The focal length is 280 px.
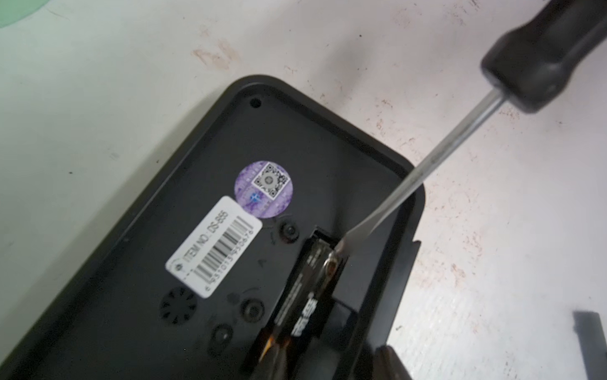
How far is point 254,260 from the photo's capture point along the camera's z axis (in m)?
0.108

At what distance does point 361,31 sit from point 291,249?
0.164 m

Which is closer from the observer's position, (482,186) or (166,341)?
(166,341)

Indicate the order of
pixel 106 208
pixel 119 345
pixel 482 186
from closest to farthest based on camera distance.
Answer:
pixel 119 345
pixel 106 208
pixel 482 186

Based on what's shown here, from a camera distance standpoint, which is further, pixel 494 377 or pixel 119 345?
pixel 494 377

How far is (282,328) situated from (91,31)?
0.185 meters

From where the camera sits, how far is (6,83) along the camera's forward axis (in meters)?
0.157

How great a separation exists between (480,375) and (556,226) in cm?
11.0

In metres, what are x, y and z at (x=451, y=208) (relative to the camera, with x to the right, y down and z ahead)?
(0.093, 0.011, 0.165)

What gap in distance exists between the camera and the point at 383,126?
0.583 ft

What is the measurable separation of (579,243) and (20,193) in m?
0.317

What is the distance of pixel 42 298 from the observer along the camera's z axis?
12.8cm

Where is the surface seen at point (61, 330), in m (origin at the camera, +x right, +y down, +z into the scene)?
(-0.075, 0.041, 0.094)

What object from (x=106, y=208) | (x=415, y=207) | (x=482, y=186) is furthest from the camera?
(x=482, y=186)

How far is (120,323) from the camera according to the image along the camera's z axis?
0.318 ft

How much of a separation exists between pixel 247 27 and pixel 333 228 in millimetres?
143

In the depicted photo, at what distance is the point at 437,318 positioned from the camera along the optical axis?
0.143m

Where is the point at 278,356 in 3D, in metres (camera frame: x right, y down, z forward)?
(-0.007, 0.049, 0.087)

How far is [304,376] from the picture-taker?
9.7cm

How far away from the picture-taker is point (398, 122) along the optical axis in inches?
7.11

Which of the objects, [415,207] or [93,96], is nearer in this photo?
[415,207]

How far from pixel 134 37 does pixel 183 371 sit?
169 mm

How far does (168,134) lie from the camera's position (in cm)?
15.8
